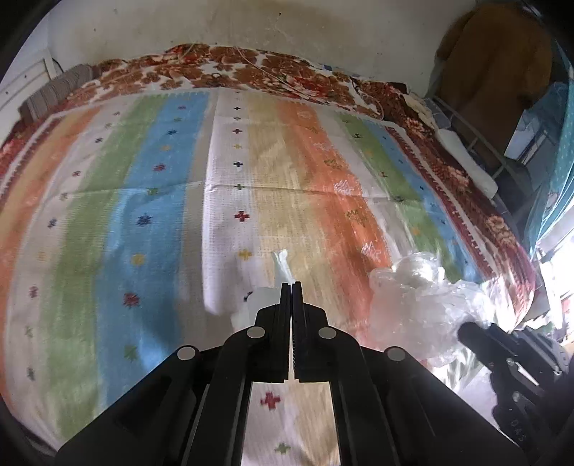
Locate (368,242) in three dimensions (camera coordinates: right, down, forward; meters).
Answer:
(0.127, 0.009, 0.341)

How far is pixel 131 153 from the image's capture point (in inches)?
12.44

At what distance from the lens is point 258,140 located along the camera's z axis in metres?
0.42

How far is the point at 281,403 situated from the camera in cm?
17.7

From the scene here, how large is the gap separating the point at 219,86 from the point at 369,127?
51.6cm

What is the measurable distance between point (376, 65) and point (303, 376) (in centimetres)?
125.3

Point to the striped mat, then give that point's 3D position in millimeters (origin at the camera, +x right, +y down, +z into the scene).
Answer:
[161, 200], at (-189, -53, 281)

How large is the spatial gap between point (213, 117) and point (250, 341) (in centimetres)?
50.8

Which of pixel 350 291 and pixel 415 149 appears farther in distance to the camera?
pixel 415 149

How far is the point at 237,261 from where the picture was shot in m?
0.26

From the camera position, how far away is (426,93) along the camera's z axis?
918mm

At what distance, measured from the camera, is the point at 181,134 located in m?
0.38

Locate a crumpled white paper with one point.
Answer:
(282,269)

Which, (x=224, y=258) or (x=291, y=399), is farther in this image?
(x=224, y=258)

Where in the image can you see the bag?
(419, 297)

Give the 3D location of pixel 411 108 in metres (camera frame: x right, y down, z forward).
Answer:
(0.592, -0.628, 0.825)

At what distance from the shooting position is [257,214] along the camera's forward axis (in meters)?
0.31

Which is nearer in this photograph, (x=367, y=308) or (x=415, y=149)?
(x=367, y=308)

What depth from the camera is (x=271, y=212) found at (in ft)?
1.05

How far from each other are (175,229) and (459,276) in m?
0.52
